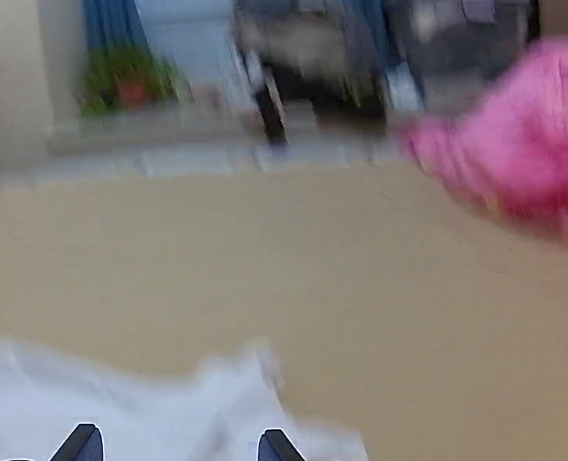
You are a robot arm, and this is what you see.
Say the depth of point <149, 172>.

Roughly 167.3 cm.

Find the depth of point <95, 32>.

The camera is 255.4 cm from point <95, 32>.

So how far away from us is point <318, 297> in this picture?

It's roughly 80.3 cm from the lens.

Need depth of point <157, 456> from the camera.

47.4 cm, roughly.

Give me the direct distance from point <318, 297> to point <284, 263>.

It's about 14.1 cm.

between point <126, 154> and point <284, 263> which is further from camera

Point <126, 154> is farther.

Under 46 cm from the camera, point <120, 243>?

no

Determine the distance from point <149, 172> to point <126, 154>.

Estimated: 57.7 cm.

